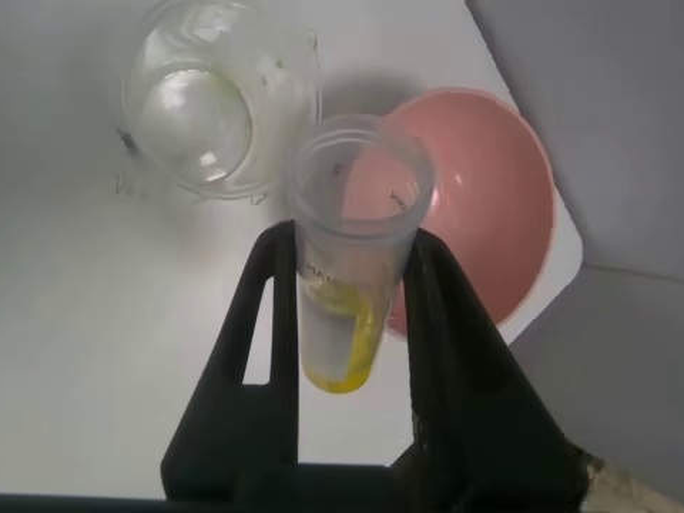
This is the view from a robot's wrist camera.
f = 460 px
Q1. How far from the camera would you say the spot at (127, 205) is? Spell it out.
A1. twenty-six centimetres

Q2. How far from the camera would you say the spot at (194, 288) is? Spell it out.
A2. twenty-nine centimetres

Q3. How far from the camera would you say the spot at (667, 37) is? Spell it out.
A3. twenty-six centimetres

Q4. How far from the camera would you say the spot at (97, 214) is? Spell it out.
A4. twenty-six centimetres

Q5. How far from the camera would you say the spot at (91, 386) is? Spell it out.
A5. twenty-seven centimetres

Q6. How far from the camera would you say the spot at (42, 315) is? Spell it out.
A6. twenty-five centimetres

Q7. please estimate depth for the spot at (331, 315)
Spell it out.
A7. thirteen centimetres

Q8. Distance from the spot at (331, 315) to the spot at (667, 37)? Spell it out.
A8. twenty-six centimetres

